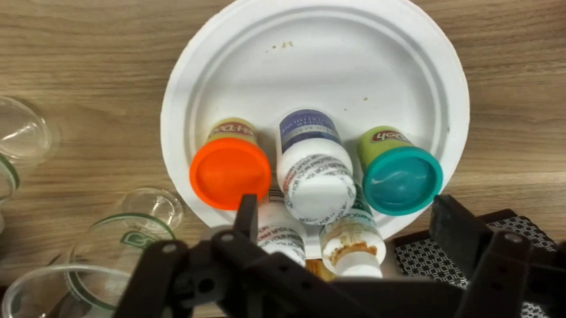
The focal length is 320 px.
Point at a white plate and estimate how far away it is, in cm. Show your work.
Position in the image: (360, 63)
Opposite edges: (161, 124), (463, 73)
Size in the image = sqrt((463 - 161)**2 + (124 - 73)**2) = 306 px
True size ~ 20.5 cm
Distance from the camera = focal length * true size / size in the image = 320 * 20.5 / 306 = 21.4 cm
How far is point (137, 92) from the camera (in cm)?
23.1
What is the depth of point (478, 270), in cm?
9.1
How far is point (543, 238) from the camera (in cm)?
25.7
